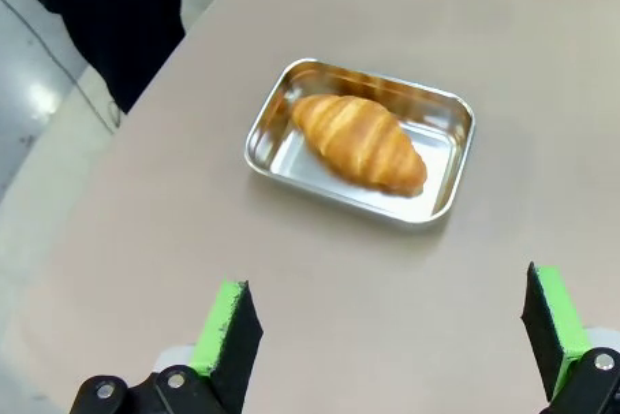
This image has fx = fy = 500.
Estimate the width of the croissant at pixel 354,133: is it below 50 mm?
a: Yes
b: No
b
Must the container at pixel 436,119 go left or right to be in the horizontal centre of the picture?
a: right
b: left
b
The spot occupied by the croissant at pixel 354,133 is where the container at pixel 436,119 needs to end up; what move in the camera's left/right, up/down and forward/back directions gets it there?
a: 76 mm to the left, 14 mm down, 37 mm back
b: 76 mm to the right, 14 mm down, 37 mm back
a
